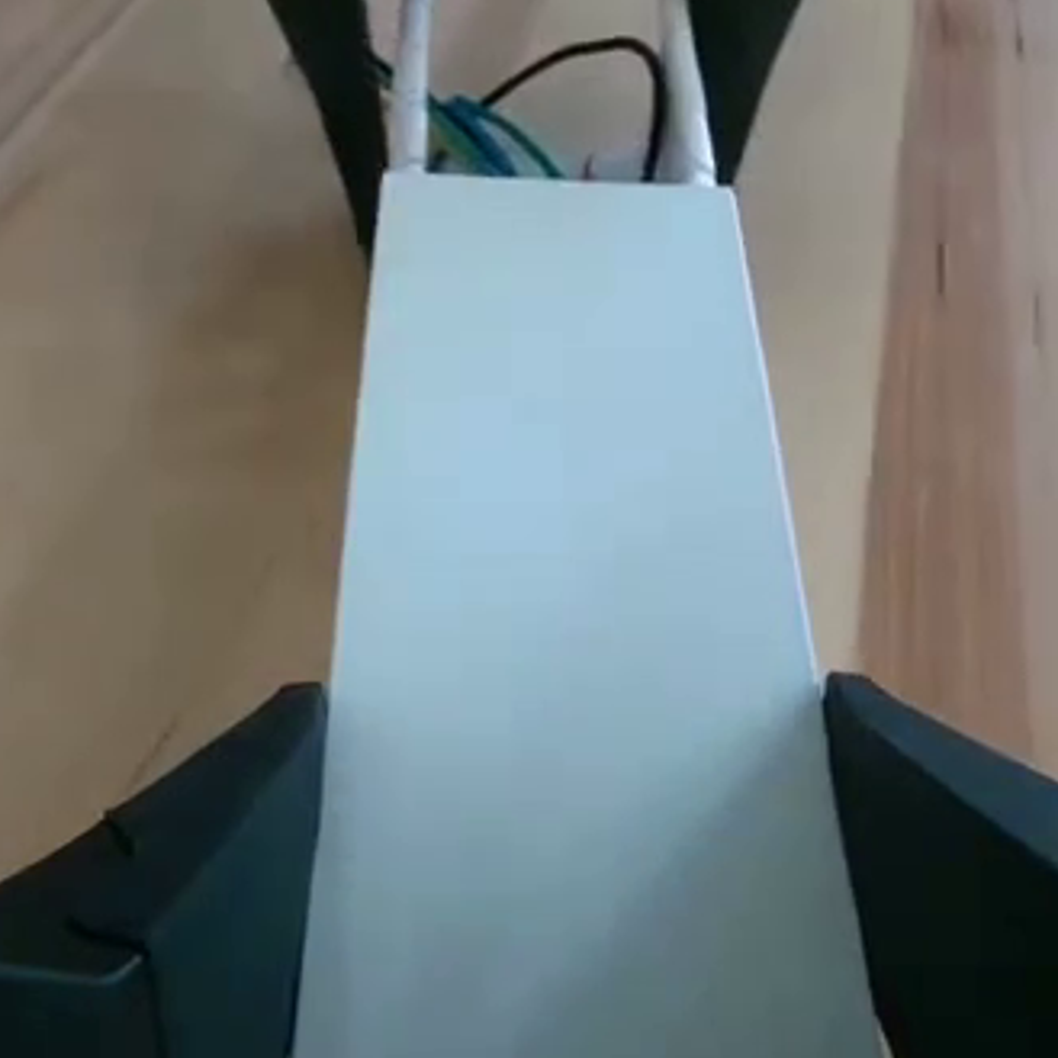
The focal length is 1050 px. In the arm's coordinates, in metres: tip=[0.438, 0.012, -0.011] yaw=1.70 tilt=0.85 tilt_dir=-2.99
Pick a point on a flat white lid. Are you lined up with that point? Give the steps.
Flat white lid: at (577, 631)
Where the gripper would land, going straight down: (611, 742)
Offset right in the picture ≈ -0.004 m
Offset up in the picture ≈ 0.006 m
Picture right, in the arm's axes = (cos(yaw), sin(yaw)) = (cos(1.70), sin(1.70)) = (-0.129, 0.992)
Picture up, in the arm's axes = (-sin(yaw), cos(yaw)) = (-0.992, -0.129)
Move = offset right · picture right + offset up · picture up = -0.004 · (-0.129, 0.992) + 0.006 · (-0.992, -0.129) = (-0.005, -0.005) m
Goal = tip + move = (0.438, 0.012) + (-0.005, -0.005) = (0.433, 0.007) m
Distance to move = √((-0.005)² + (-0.005)²) = 0.007 m
Lined up (within 0.02 m)? 0.007 < 0.02, so yes
